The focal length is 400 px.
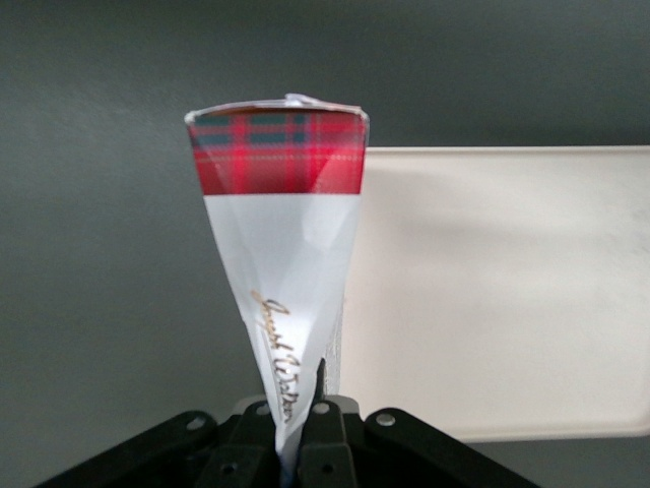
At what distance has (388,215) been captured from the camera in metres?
0.326

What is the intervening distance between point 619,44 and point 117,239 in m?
0.430

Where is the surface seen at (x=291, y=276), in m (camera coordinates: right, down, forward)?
(-0.009, 0.007, 0.101)

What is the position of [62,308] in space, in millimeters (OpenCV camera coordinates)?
(-229, 51, 338)

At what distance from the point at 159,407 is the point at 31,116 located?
266mm

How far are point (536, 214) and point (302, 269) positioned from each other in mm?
293

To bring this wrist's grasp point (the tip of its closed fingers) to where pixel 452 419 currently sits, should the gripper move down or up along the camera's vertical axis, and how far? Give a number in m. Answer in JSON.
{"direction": "down", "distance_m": 0.107}

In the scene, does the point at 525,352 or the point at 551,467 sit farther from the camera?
the point at 551,467

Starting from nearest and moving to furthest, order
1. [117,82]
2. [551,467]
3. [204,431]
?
[204,431], [117,82], [551,467]

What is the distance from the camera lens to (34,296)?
1.098ft

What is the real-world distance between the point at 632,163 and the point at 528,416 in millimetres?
241

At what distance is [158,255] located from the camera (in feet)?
1.084

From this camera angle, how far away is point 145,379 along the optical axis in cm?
35.5

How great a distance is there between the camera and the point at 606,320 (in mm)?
351

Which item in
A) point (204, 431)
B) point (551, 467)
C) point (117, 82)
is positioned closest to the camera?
point (204, 431)

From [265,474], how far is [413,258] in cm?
26.2

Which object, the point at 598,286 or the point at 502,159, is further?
the point at 598,286

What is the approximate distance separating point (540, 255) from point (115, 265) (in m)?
0.363

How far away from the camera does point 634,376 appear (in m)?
0.364

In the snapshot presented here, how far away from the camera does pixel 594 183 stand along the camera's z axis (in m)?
0.326

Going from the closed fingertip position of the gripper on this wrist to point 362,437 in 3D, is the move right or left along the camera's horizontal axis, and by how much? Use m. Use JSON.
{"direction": "right", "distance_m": 0.022}

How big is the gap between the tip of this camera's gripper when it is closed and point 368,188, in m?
0.193

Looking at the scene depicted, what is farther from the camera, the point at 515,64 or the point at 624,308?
the point at 624,308

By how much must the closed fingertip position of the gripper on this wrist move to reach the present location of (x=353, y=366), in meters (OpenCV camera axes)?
(0.036, 0.053, 0.190)

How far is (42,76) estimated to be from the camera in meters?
0.299

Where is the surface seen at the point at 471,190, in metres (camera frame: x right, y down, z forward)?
(0.118, -0.048, 0.323)

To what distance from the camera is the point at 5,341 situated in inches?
13.48
